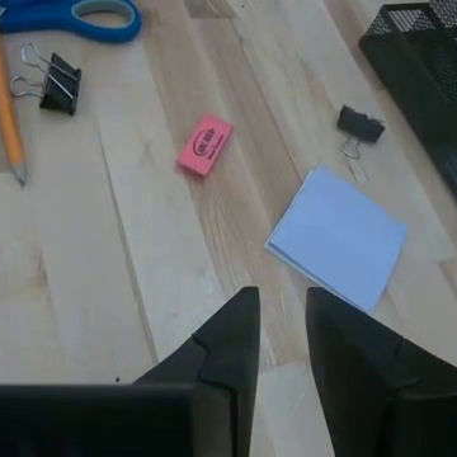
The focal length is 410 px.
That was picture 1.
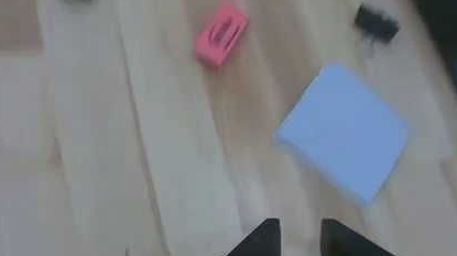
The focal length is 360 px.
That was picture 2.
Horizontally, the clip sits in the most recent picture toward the right.
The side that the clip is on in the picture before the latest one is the left.
